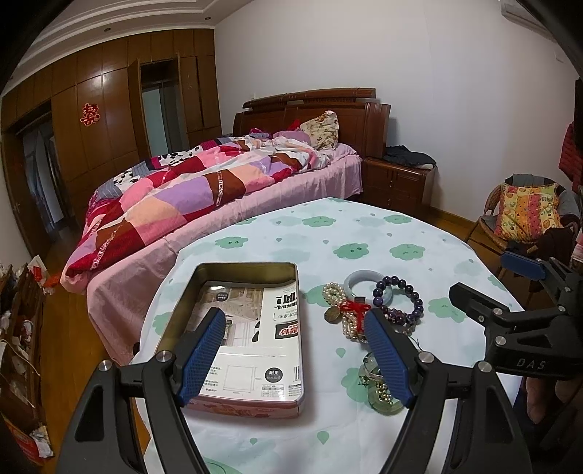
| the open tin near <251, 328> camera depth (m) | 0.27 |
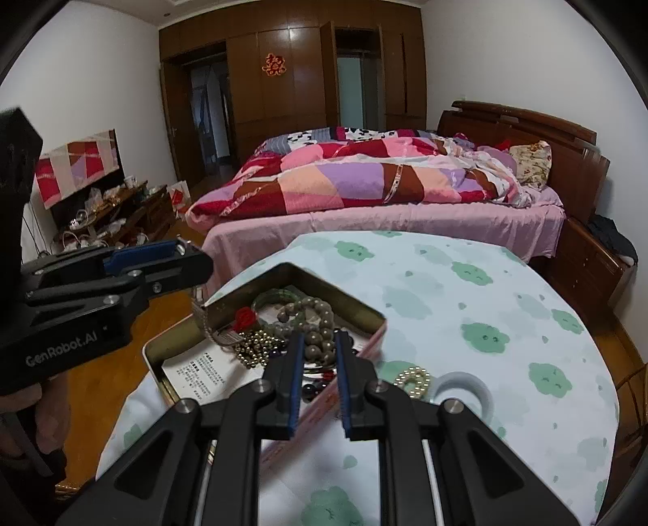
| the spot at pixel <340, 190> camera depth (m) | 0.86 |
